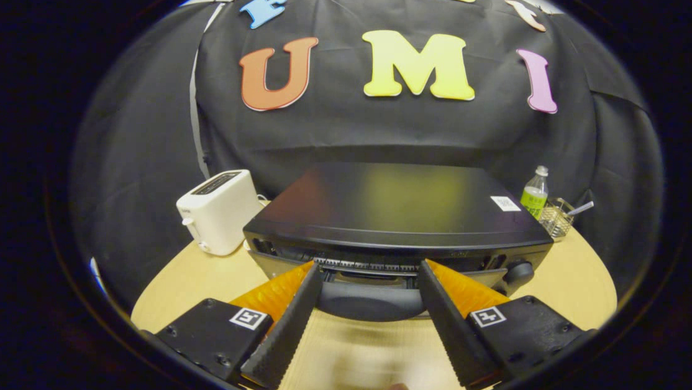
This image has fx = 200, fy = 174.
how far away is the white toaster at (x=218, y=211) from the camera in this shot
Report lengths in mm.
The camera is 358 mm from the white toaster at (x=218, y=211).
For my depth test, please say which of the spot at (x=344, y=121) and the small bottle at (x=535, y=192) is the farther object.
The farther one is the spot at (x=344, y=121).
